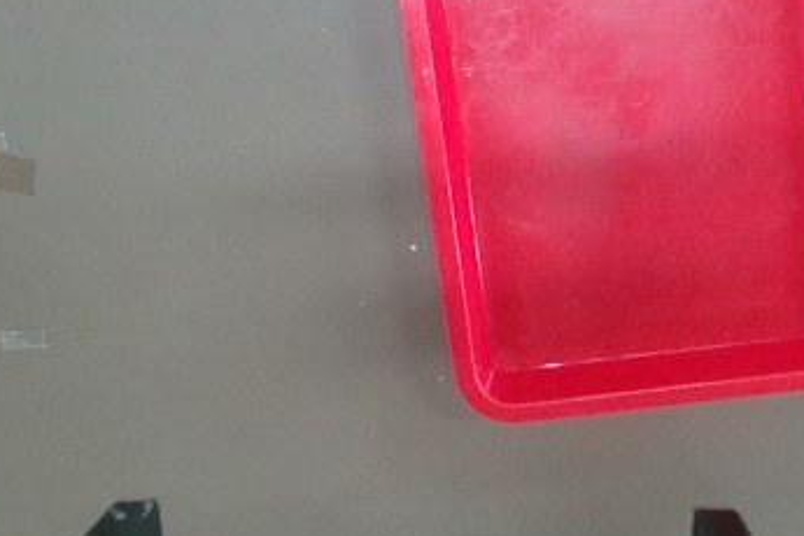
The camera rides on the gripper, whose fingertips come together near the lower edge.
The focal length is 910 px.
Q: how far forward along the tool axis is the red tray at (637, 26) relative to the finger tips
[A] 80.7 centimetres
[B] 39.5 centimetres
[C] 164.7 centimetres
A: [B]
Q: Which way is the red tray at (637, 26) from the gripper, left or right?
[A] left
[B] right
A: [B]
